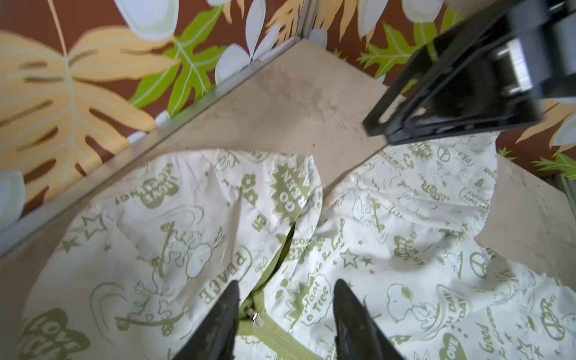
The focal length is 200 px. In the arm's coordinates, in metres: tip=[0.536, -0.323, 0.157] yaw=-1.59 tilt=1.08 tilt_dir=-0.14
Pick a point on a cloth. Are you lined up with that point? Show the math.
Cloth: pixel (187, 228)
Where the gripper would land if lowered straight down: (260, 307)
Error right in the image ≈ -0.077 m
Error up in the image ≈ 0.063 m
Image right, in the arm's axes = (cos(yaw), sin(yaw)) = (cos(-1.59), sin(-1.59)) = (-0.019, -1.000)
Image up, in the arm's axes = (-sin(yaw), cos(yaw)) = (1.000, -0.019)
Move = error right × image right + error up × image up = -0.077 × (-0.019, -1.000) + 0.063 × (1.000, -0.019) = (0.064, 0.076) m
New position = tip + move = (0.536, -0.323) + (0.064, 0.076) = (0.600, -0.247) m
Length of the move = √(0.064² + 0.076²) = 0.099 m
Lined up (within 0.02 m)? 0.099 ≥ 0.02, so no
